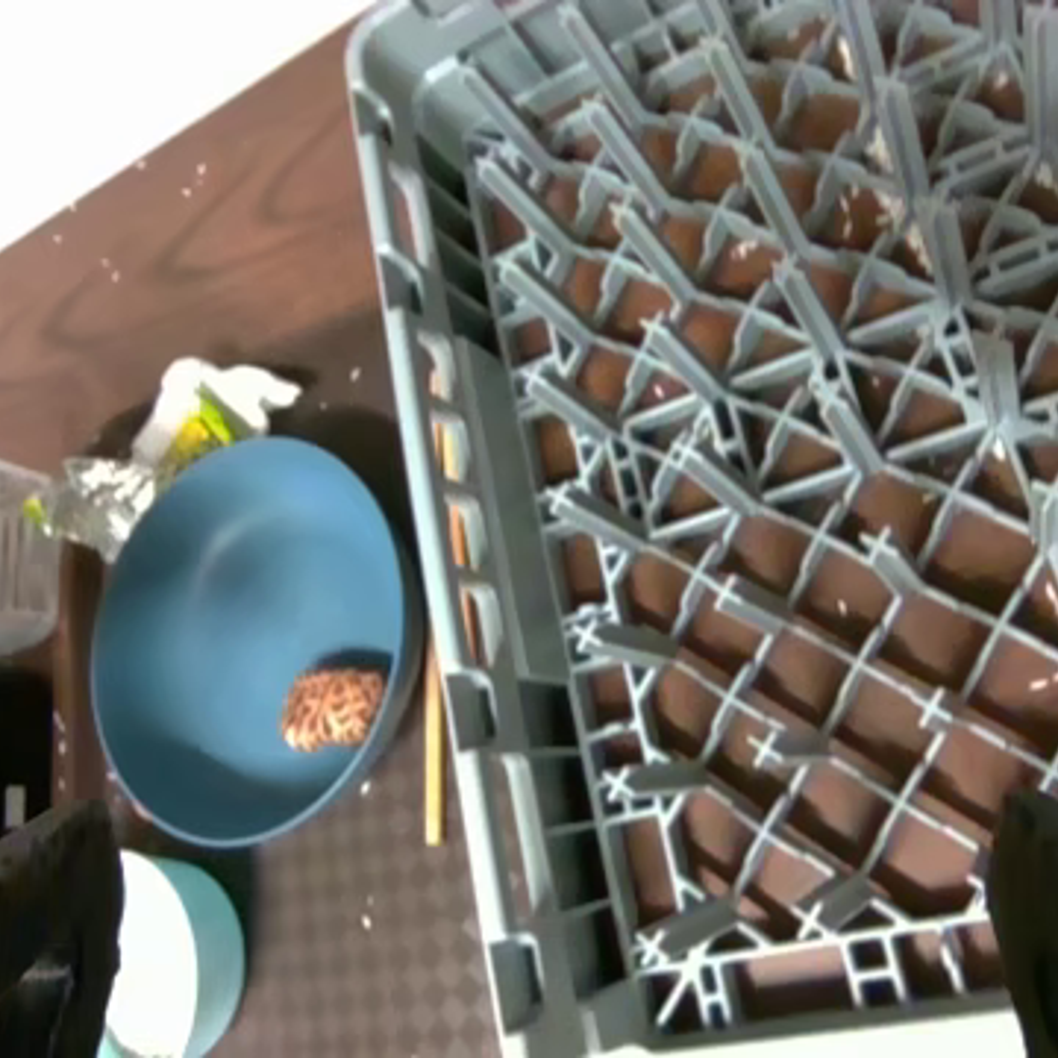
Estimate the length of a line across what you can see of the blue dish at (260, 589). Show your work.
Physical size ≈ 19.1 cm
Edges: (120, 776), (382, 515)
Apparent size = √((382 − 120)² + (776 − 515)²) = 370 px
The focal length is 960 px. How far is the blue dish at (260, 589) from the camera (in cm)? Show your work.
Distance from the camera = focal length × physical size ÷ apparent size = 960 × 19.1 ÷ 370 = 49.6 cm
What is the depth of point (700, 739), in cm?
40.8
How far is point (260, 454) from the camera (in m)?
0.500
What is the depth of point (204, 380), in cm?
55.3
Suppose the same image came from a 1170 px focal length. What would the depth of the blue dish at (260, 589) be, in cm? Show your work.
Distance from the camera = focal length × physical size ÷ apparent size = 1170 × 19.1 ÷ 370 = 60.4 cm
